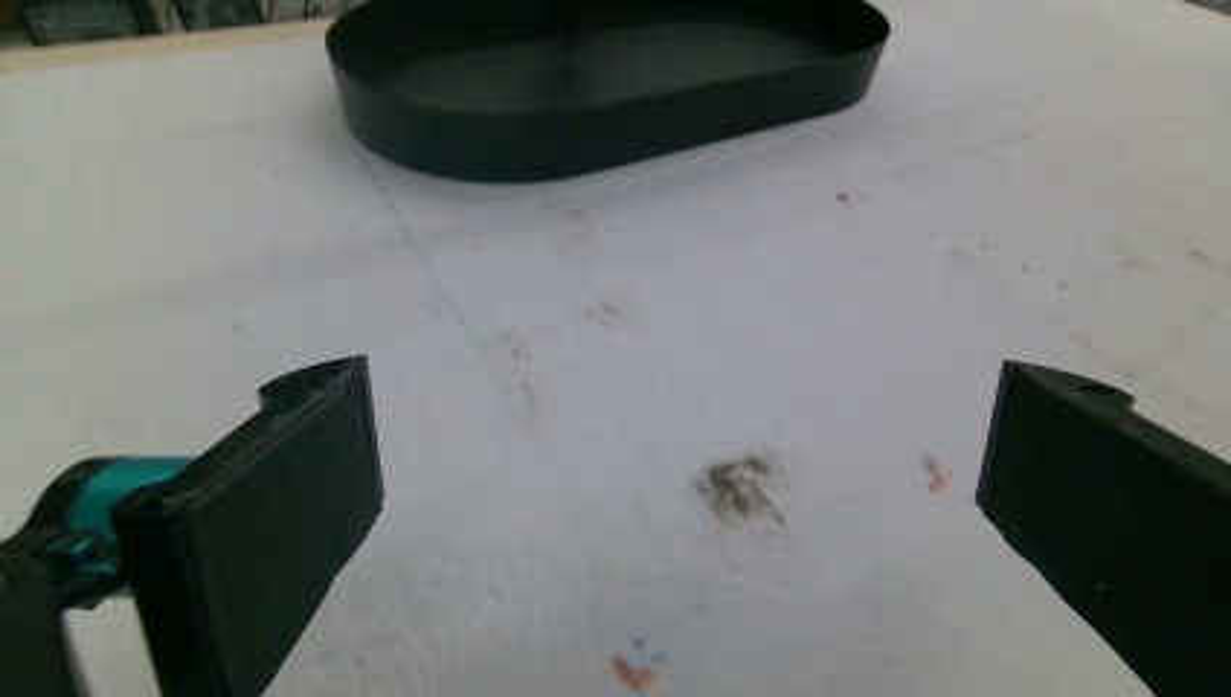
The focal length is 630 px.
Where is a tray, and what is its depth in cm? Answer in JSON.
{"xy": [582, 123], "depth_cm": 24.6}
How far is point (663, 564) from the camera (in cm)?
14.9
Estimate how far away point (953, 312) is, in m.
0.221
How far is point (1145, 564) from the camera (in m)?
0.068
